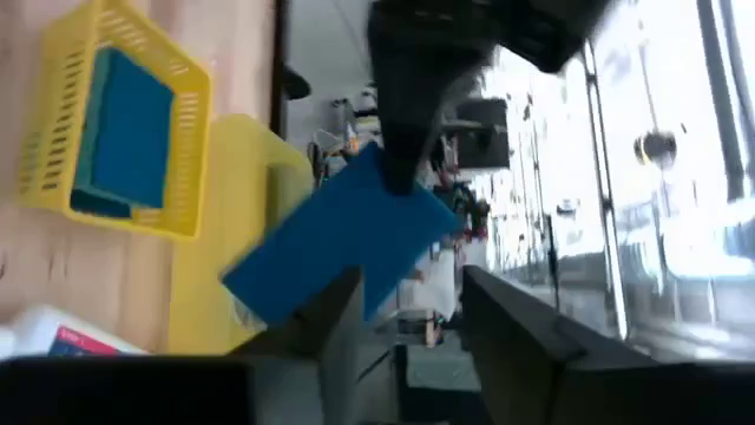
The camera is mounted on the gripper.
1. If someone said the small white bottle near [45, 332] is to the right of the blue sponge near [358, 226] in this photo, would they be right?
no
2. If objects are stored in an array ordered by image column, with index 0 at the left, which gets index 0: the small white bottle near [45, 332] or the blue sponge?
the small white bottle
